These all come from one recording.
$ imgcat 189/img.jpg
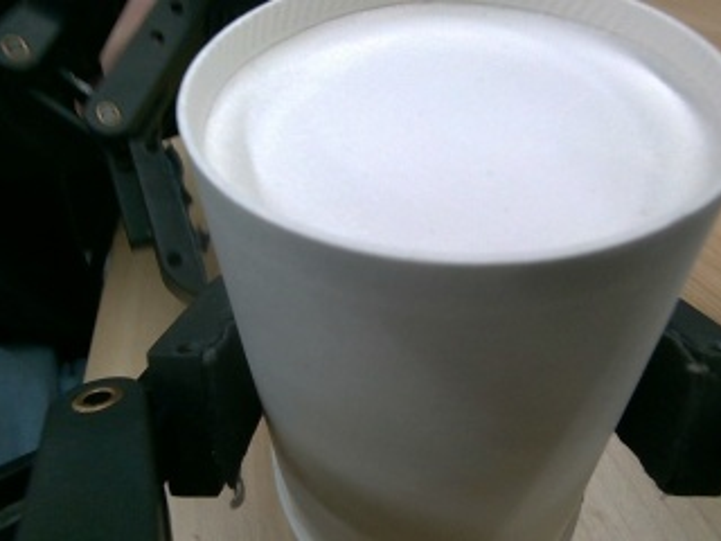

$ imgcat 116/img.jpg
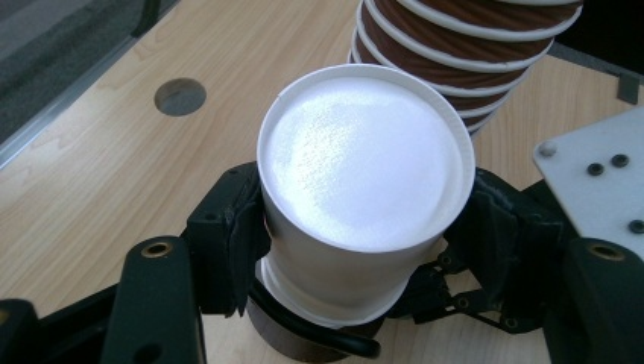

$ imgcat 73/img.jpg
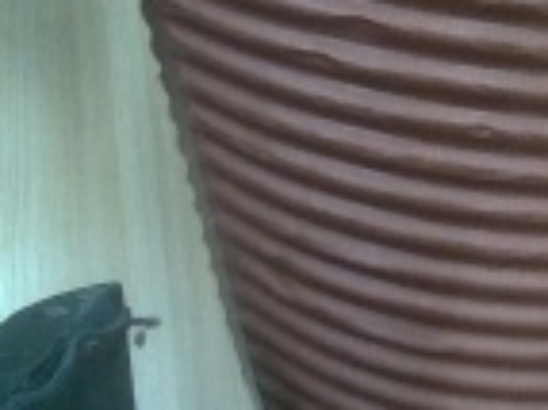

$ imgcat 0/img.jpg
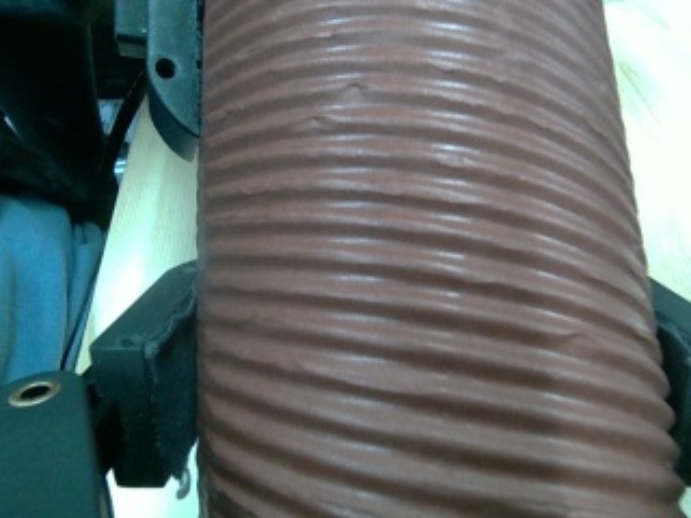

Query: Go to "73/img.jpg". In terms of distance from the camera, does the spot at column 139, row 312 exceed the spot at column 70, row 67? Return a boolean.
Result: False
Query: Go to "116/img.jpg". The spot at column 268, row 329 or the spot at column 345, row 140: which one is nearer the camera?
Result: The spot at column 345, row 140
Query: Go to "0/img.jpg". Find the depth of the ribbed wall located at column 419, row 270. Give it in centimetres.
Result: Around 5.2 cm
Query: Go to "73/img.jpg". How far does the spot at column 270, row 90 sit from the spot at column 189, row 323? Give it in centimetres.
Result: Around 14.9 cm
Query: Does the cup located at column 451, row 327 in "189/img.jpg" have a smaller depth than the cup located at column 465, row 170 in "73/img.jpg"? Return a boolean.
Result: True
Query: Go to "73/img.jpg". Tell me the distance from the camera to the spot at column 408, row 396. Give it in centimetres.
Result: Around 8.8 cm
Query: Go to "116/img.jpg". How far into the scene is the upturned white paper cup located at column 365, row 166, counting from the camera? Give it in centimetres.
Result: Around 8.6 cm
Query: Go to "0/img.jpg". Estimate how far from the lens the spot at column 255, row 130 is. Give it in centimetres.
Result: Around 6.3 cm
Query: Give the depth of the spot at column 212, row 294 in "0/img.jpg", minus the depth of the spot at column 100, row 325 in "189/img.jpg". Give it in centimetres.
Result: -23.4 cm
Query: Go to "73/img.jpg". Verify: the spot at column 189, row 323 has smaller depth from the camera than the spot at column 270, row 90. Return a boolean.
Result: False
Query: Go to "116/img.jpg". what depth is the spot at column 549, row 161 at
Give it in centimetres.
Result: Around 12.1 cm
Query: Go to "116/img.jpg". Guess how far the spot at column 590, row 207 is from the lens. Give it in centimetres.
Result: Around 11.2 cm
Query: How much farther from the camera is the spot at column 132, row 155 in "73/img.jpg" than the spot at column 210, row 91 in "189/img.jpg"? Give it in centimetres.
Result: 20.3 cm
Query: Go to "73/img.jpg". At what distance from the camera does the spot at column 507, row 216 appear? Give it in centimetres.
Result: Around 7.9 cm
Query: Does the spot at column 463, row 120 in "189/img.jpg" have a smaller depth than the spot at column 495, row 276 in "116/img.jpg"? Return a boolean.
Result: True
